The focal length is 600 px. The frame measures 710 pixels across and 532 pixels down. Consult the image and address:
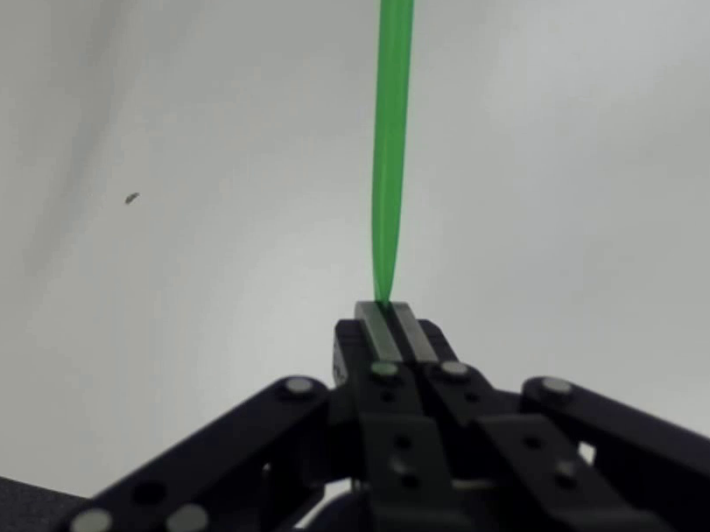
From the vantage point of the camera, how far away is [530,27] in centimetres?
23.2

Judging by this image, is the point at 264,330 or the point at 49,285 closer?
the point at 49,285

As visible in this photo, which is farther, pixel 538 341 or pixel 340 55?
pixel 538 341

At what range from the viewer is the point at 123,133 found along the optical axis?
0.220 m

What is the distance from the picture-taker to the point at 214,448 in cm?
9.8

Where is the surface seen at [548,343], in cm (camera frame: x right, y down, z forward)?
(10.8, 4.4, 36.1)

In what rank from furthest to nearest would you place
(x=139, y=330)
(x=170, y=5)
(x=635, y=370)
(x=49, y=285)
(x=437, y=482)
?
1. (x=635, y=370)
2. (x=139, y=330)
3. (x=49, y=285)
4. (x=170, y=5)
5. (x=437, y=482)

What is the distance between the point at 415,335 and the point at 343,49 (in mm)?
120

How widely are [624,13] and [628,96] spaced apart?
36mm

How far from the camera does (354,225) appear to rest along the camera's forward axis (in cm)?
27.5

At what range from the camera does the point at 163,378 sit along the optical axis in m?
0.316

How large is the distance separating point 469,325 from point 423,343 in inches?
7.69

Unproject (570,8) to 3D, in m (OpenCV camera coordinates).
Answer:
(0.076, -0.093, 0.231)

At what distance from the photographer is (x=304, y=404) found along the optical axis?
112mm

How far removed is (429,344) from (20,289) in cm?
20.3

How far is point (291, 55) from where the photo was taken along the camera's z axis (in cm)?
21.6

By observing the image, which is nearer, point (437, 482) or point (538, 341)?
point (437, 482)

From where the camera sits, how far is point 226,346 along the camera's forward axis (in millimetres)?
309

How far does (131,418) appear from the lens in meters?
0.333

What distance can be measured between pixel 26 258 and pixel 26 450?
0.496 ft

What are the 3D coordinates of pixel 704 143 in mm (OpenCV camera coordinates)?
(150, -53, 287)

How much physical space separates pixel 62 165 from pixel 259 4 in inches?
3.86

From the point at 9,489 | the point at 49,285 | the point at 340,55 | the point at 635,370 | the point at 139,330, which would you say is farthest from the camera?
the point at 9,489
